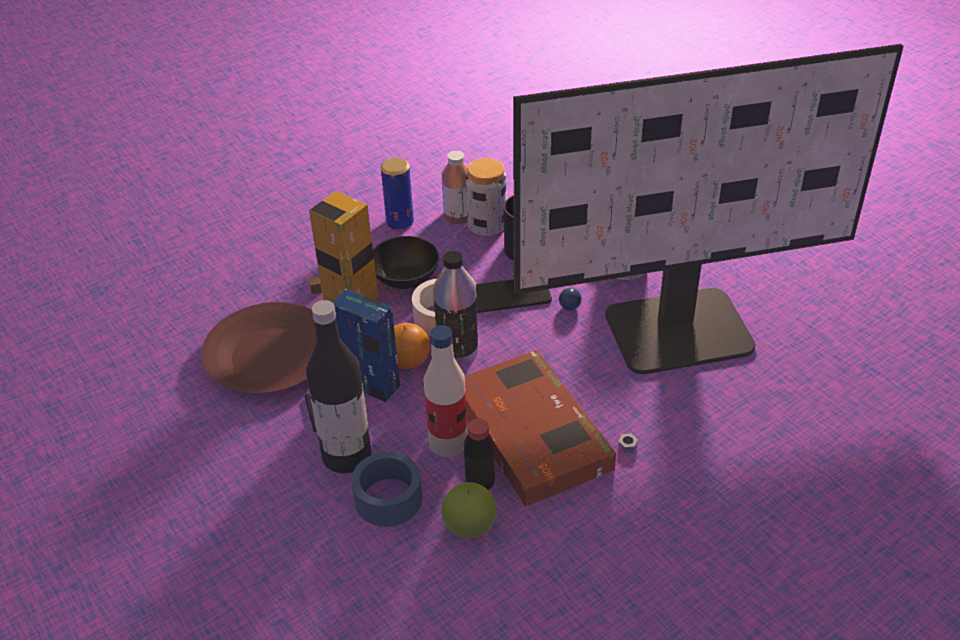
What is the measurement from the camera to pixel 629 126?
1.576m

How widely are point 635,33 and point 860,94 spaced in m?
1.089

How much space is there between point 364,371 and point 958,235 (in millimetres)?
1129

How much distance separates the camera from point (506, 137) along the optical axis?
7.643ft

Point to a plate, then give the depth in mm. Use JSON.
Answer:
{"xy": [261, 347], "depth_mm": 1876}

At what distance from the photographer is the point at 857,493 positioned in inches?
63.99

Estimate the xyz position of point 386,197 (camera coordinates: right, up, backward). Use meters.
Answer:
(-0.172, 0.226, -2.060)

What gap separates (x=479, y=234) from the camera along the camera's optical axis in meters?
2.082

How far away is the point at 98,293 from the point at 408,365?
60.9 centimetres

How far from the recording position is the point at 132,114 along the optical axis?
2.431m

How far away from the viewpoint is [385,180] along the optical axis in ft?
6.670

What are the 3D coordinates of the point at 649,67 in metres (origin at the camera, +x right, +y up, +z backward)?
(0.383, 0.571, -2.524)

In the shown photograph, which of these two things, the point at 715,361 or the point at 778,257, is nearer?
the point at 715,361

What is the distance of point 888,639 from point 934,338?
0.604 metres

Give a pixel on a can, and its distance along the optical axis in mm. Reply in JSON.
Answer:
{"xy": [397, 193], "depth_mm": 2045}

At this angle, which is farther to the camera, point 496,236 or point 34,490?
point 496,236

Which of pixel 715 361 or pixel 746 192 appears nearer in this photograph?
pixel 746 192

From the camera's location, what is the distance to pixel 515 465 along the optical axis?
5.342ft

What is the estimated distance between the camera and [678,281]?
1.815 metres
